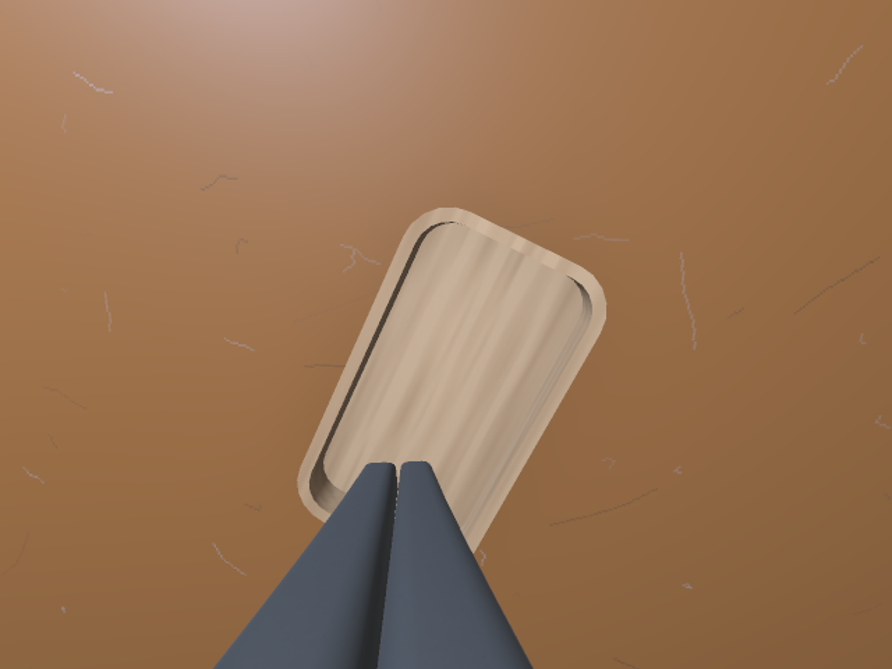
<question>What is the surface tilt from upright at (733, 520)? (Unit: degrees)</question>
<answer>90</answer>
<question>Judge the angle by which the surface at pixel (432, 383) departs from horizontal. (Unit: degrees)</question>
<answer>0</answer>
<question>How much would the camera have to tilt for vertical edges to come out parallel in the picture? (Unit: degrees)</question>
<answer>77</answer>
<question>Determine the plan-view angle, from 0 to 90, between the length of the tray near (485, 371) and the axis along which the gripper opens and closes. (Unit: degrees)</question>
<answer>62</answer>
